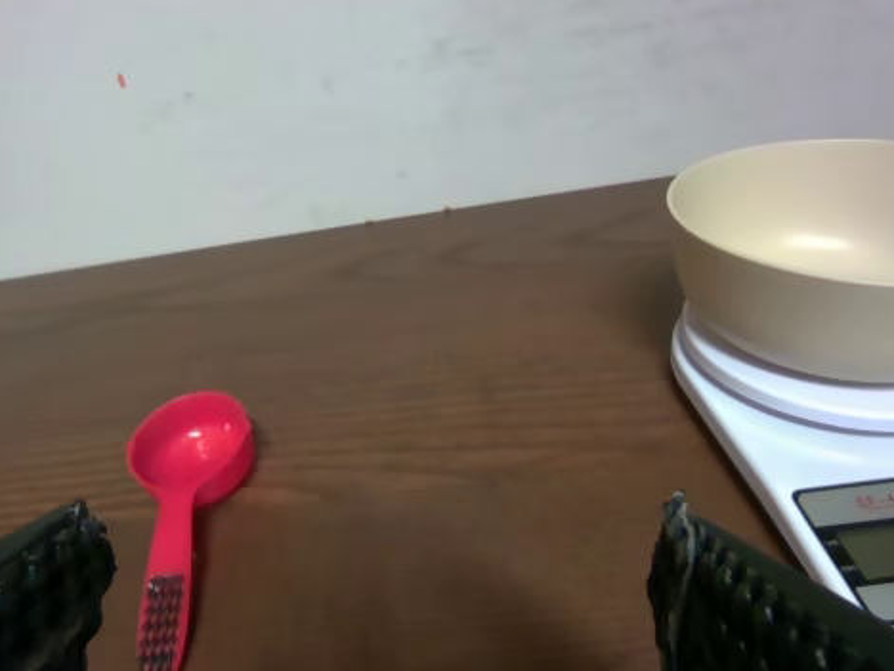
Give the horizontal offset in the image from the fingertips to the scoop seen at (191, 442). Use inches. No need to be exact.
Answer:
4 inches left
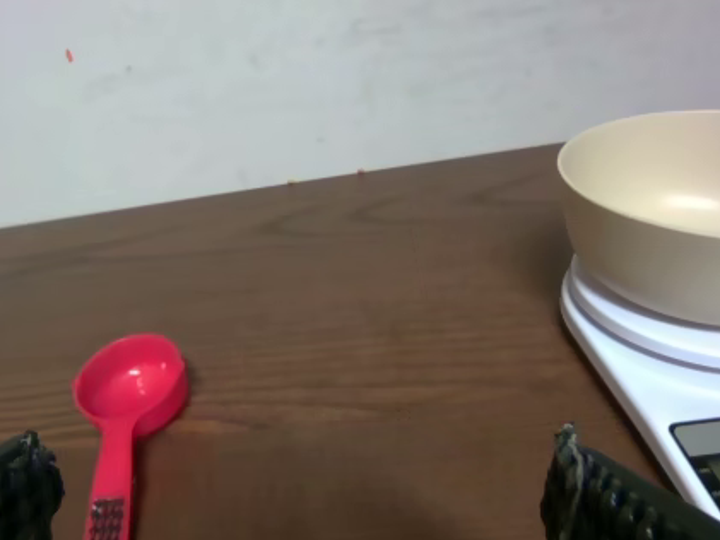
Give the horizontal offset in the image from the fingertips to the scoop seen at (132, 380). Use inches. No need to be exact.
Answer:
4 inches left
